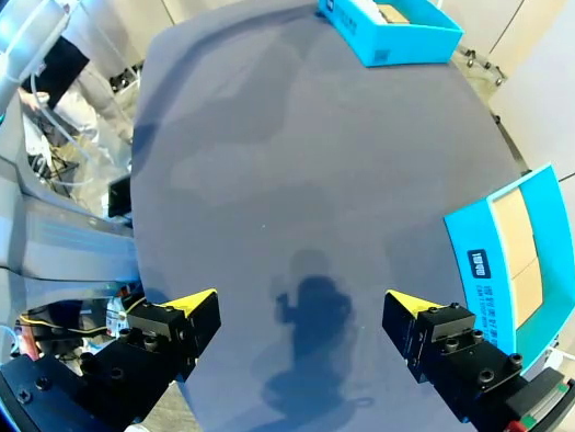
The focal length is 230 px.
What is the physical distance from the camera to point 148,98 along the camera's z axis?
1.738ft

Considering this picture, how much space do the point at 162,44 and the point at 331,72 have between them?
26.33 inches

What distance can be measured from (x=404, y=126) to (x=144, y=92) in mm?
739

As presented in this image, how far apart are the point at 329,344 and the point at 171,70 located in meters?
0.83

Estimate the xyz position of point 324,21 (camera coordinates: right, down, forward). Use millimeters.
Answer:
(106, -613, 529)

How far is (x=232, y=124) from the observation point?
0.47 metres

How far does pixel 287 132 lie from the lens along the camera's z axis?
0.45 m

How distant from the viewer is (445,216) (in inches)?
14.95

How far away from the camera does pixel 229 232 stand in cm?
42.3

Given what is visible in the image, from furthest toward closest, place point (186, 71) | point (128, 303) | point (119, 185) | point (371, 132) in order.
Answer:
point (119, 185), point (128, 303), point (186, 71), point (371, 132)

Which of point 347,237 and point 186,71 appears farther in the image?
point 186,71

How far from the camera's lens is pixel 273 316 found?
1.265ft

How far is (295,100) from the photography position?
0.47m

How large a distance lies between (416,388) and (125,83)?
286.4 cm

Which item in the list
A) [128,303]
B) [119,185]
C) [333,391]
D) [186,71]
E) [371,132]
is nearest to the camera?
[333,391]

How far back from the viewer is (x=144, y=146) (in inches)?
19.35

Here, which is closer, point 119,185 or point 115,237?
point 115,237

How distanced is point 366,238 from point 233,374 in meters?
0.37

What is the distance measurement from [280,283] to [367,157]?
29.1 centimetres

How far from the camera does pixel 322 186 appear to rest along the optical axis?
422 millimetres

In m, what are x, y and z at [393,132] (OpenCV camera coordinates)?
(0.224, -0.179, 0.431)

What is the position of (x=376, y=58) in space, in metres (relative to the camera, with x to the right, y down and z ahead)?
(0.213, -0.389, 0.442)
